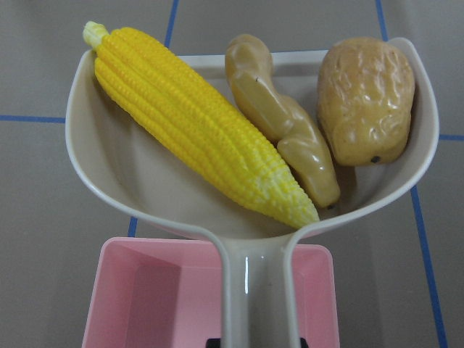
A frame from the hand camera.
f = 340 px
Give the depth of the corn cob at x=148, y=81 relative to the camera. Answer in mm. A rough figure will do. Answer in a sentence. -> It's about 194mm away.
Tell me the actual length of the potato at x=366, y=76. Answer in mm. A rough figure will do. Tell me briefly. -> About 69mm, I think.
Distance of the potato at x=366, y=76 from the lens in mm? A rough figure will do. Answer in a sentence. -> I'd estimate 172mm.
